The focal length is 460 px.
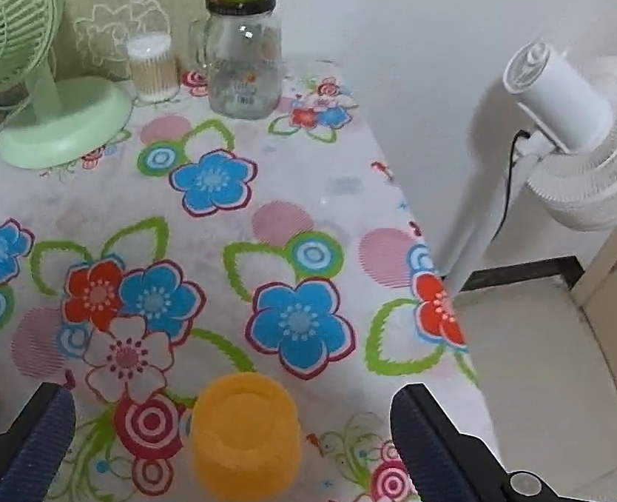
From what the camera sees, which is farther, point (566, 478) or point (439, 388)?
point (566, 478)

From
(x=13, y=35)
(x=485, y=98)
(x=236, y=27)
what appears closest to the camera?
(x=13, y=35)

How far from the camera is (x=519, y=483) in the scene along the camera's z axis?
7.5 cm

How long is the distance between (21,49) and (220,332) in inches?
11.74

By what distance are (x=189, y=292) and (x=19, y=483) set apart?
283mm

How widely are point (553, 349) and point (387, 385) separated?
1116 millimetres

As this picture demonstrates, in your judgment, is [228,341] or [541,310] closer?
[228,341]

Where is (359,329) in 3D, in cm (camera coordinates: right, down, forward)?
(3.9, 5.9, 34.2)

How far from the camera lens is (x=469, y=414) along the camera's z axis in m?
0.304

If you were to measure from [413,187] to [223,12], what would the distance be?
1.827 feet

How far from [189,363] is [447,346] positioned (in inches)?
7.73

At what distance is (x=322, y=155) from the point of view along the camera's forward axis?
46.7 cm

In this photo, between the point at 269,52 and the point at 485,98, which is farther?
the point at 485,98

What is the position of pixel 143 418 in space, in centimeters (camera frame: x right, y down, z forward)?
(-11.0, 11.6, 28.3)

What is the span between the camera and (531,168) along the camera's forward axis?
638mm

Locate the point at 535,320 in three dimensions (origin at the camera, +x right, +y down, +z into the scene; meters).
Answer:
(0.690, 0.197, 1.242)

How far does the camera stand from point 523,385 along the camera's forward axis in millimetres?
1119

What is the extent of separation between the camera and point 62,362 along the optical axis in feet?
0.984

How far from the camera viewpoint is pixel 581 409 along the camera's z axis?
107.7 cm

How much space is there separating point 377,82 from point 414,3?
5.57 inches

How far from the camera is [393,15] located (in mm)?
580

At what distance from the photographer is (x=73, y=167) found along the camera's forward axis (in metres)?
0.438

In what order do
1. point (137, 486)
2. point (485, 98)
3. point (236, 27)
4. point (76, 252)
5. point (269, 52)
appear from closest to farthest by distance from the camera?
point (137, 486), point (76, 252), point (236, 27), point (269, 52), point (485, 98)
